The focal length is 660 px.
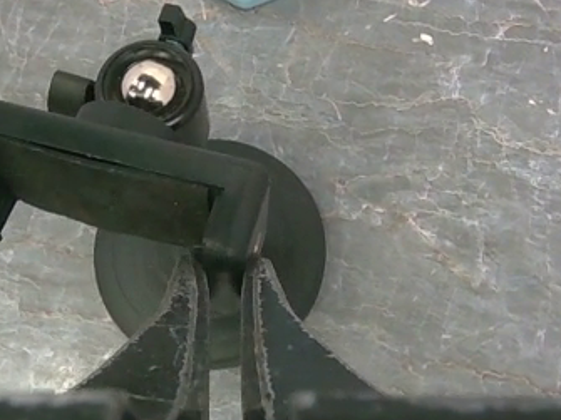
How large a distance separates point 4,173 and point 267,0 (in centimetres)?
23.4

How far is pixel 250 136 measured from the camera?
0.343 metres

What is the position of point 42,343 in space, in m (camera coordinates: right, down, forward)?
(-0.115, 0.065, 0.313)

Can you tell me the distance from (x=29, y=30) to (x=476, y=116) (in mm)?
252

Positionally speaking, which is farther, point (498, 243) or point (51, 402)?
point (498, 243)

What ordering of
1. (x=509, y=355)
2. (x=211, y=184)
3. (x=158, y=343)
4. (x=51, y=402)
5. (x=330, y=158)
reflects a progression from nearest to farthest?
(x=51, y=402)
(x=158, y=343)
(x=211, y=184)
(x=509, y=355)
(x=330, y=158)

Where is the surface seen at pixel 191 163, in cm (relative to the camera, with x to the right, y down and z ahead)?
(-1.9, -1.0, 13.6)

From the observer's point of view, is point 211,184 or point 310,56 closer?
point 211,184

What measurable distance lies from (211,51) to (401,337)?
7.10 inches

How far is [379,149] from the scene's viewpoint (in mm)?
340

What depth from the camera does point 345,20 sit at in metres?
0.362

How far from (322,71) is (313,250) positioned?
0.334 feet

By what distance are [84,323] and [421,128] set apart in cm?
19.6

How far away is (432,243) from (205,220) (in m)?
0.202

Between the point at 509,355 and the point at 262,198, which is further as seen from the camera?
the point at 509,355

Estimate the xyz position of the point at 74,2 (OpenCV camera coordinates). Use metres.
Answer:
(-0.119, -0.120, 0.367)

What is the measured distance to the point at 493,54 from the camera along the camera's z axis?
35.5 cm

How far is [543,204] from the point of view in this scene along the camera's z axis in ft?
1.086

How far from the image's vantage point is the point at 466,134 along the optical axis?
0.342 meters

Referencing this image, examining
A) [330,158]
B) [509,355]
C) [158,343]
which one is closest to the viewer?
[158,343]

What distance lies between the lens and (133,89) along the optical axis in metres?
0.173

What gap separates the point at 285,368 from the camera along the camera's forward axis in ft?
0.282

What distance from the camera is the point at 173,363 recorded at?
0.287ft
